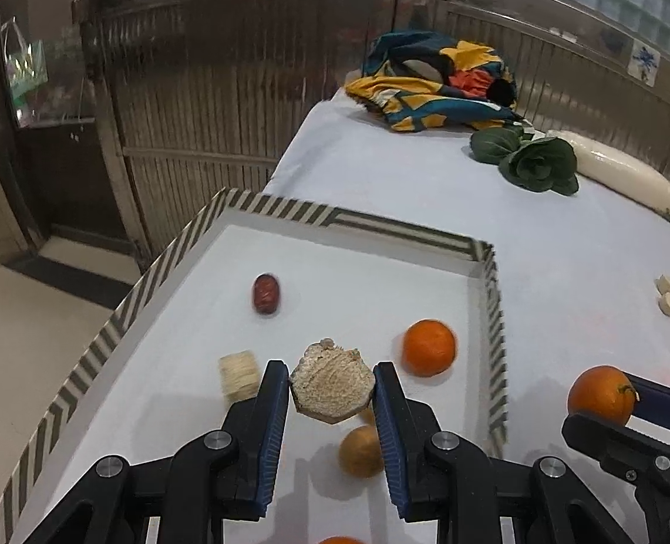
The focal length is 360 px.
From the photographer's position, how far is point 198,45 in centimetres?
67.3

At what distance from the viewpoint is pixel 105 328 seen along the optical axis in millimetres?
178

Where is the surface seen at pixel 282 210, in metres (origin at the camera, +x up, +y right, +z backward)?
(0.050, -0.043, -0.290)

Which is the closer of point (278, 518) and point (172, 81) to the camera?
point (278, 518)

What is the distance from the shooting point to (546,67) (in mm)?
547

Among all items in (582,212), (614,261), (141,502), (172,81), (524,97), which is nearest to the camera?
(141,502)

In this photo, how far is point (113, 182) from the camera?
3.284 ft

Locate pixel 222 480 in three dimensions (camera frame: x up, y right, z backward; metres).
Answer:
(-0.046, -0.025, -0.068)

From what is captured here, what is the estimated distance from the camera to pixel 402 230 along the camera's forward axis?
0.275 metres

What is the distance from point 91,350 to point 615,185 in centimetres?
69.6

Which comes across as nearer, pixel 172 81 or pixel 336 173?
pixel 336 173

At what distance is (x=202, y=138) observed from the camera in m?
0.853

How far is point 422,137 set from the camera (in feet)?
1.633

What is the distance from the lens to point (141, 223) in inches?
43.91

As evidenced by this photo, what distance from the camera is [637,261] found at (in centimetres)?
33.4

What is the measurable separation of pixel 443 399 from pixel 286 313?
11.8cm

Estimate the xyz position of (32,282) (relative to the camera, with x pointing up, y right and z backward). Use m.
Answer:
(-0.029, -1.396, -1.242)

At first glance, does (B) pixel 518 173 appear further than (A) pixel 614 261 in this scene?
Yes

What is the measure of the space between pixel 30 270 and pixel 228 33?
1.481m

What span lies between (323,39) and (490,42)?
1.093ft

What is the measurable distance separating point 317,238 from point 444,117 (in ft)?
1.124

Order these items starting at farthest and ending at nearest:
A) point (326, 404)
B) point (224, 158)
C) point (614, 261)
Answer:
point (224, 158)
point (614, 261)
point (326, 404)

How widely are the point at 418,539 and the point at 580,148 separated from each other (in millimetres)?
573
